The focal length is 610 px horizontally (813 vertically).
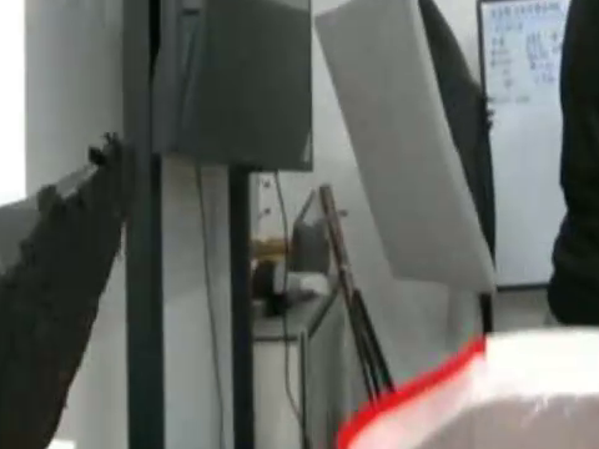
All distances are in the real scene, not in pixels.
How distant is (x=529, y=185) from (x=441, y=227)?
1.036 m

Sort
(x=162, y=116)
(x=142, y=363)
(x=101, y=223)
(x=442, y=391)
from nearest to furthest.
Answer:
(x=101, y=223) < (x=442, y=391) < (x=162, y=116) < (x=142, y=363)

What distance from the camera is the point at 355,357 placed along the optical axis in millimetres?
2989

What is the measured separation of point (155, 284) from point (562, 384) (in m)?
0.636

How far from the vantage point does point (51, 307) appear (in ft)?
0.296

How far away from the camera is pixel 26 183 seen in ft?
2.573

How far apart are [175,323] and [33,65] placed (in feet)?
1.368

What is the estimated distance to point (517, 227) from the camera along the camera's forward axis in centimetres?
269.4

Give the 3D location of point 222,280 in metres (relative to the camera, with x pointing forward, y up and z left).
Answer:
(1.337, -0.088, 0.163)

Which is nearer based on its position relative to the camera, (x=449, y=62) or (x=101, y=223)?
(x=101, y=223)

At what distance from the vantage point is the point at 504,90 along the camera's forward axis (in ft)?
8.354

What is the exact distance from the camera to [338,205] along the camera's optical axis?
3052mm

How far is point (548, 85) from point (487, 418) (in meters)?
2.415

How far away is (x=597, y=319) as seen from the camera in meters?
1.063

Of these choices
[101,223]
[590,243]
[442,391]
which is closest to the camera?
[101,223]

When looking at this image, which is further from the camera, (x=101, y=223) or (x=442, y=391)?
(x=442, y=391)

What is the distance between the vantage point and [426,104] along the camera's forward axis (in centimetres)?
156.3

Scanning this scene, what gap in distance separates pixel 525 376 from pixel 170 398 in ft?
2.552

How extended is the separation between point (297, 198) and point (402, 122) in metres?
1.355

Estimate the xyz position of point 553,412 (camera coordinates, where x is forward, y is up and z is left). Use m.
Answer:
(0.359, -0.084, -0.152)

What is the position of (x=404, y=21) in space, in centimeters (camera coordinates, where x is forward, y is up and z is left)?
(147.1, 37.7, -26.2)

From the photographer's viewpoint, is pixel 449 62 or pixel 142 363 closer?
pixel 142 363

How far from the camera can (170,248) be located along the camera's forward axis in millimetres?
1044
